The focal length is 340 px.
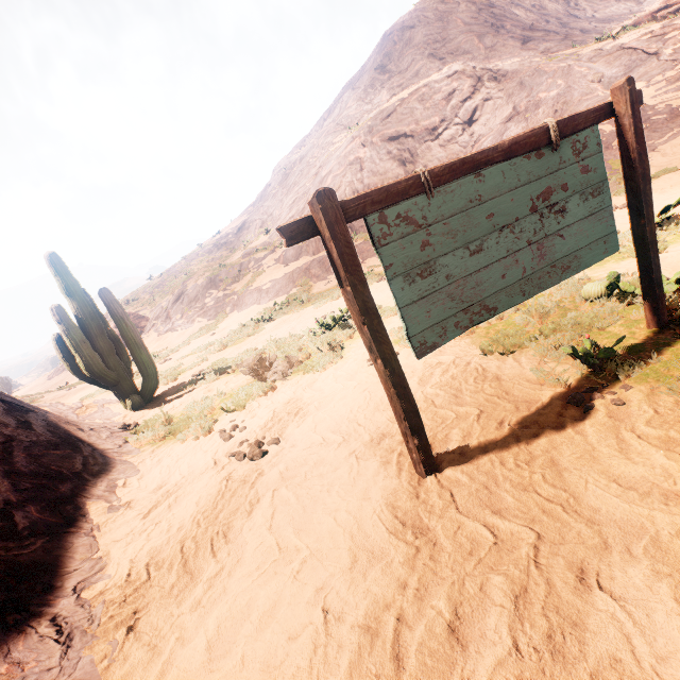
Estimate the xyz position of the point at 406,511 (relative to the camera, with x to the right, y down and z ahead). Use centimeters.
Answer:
(48, 124, 246)

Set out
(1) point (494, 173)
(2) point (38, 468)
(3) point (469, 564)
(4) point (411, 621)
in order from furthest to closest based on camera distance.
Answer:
(2) point (38, 468)
(1) point (494, 173)
(3) point (469, 564)
(4) point (411, 621)

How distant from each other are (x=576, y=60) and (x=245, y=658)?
28464 millimetres

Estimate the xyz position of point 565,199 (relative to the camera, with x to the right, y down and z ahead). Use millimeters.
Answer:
(1947, -1214, 2932)

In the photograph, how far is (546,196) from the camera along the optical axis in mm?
2859

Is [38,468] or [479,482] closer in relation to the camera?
[479,482]

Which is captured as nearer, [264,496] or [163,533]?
[264,496]

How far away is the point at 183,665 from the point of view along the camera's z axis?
194 centimetres

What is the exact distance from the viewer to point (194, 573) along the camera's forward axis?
2.53 metres

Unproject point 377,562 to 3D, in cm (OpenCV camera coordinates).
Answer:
(23, 139, 212)

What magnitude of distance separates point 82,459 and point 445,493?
497 cm

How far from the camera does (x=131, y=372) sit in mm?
8812

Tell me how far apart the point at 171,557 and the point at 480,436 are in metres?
2.77

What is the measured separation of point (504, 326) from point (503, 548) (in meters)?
3.54

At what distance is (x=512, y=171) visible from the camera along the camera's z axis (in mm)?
2713

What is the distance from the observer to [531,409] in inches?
120

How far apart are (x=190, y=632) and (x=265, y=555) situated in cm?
58

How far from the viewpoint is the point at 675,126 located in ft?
42.3

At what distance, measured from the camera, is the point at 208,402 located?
610cm

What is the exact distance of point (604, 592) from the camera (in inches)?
63.2

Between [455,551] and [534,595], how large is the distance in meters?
0.44

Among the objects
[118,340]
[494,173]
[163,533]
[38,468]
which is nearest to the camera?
[494,173]

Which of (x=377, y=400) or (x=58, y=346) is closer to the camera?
(x=377, y=400)
